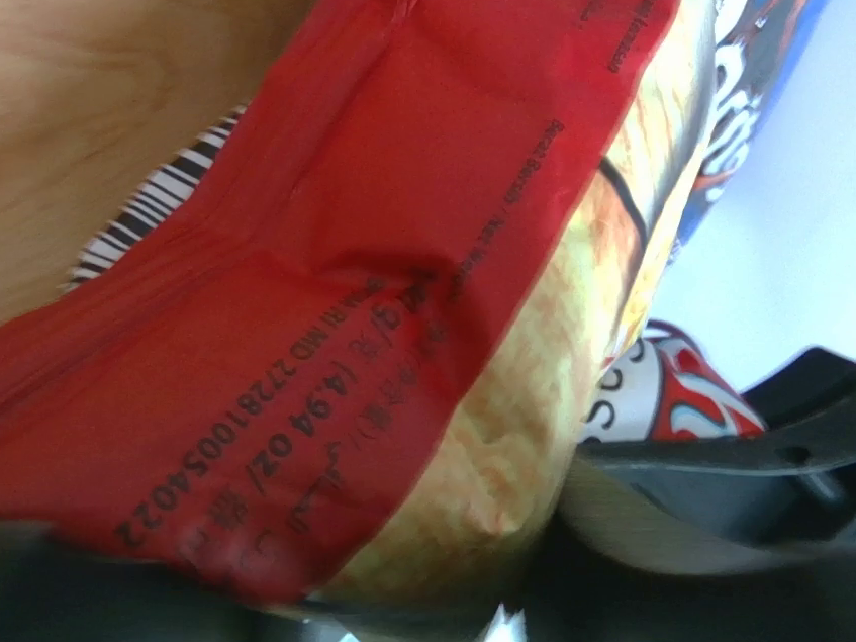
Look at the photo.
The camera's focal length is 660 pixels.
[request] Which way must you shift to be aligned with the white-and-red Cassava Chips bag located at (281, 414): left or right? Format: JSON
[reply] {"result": "left"}
